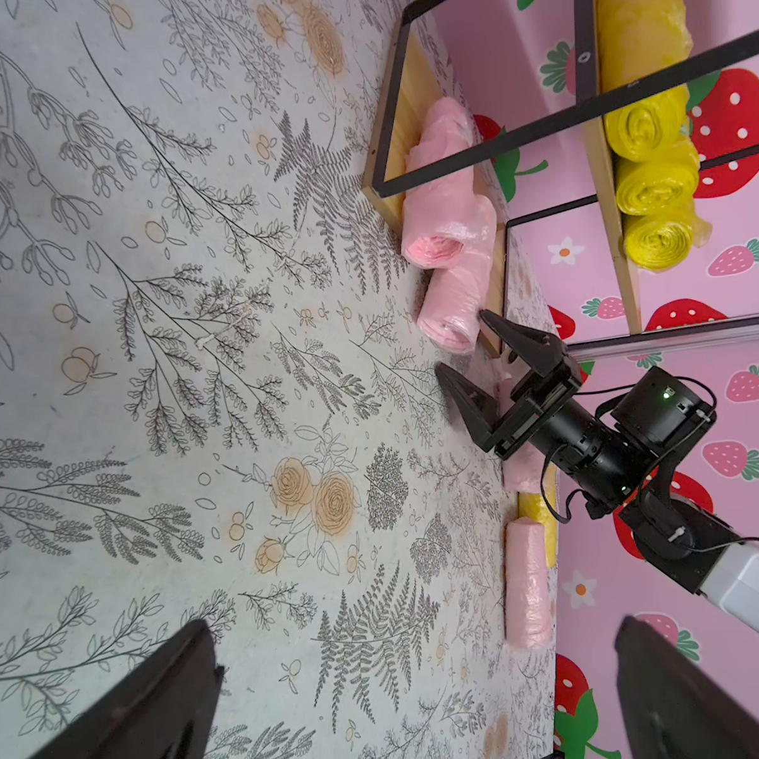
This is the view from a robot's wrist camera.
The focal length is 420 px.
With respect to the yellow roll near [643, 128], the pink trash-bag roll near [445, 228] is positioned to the left in the frame.
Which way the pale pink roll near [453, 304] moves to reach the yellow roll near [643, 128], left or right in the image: right.
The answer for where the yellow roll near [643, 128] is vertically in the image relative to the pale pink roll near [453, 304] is up.
